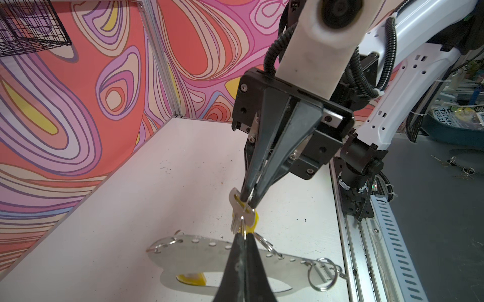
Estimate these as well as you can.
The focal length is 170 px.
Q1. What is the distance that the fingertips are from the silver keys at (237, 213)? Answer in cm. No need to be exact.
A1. approximately 2 cm

